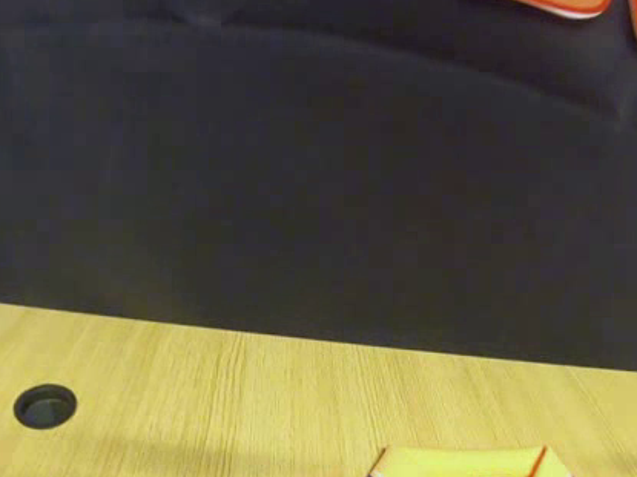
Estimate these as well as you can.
Tell me the distance from the viewpoint to the pale wooden table at 129,453.
A: 0.142 m B: 0.302 m
B
What's the depth to the surface at 613,246?
A: 0.411 m B: 0.747 m C: 0.125 m D: 0.226 m
A
Is the surface at 461,213 less than 0.82 m from the camera?
A: Yes B: No
A
Tell me how far into the scene the surface at 315,210 sits, measured from the camera.
A: 0.750 m B: 0.403 m
B
Estimate the distance from the camera to the surface at 399,434.
A: 0.173 m B: 0.364 m C: 0.766 m
B
What's the depth to the surface at 335,315?
A: 0.248 m B: 0.456 m C: 0.135 m D: 0.841 m
B
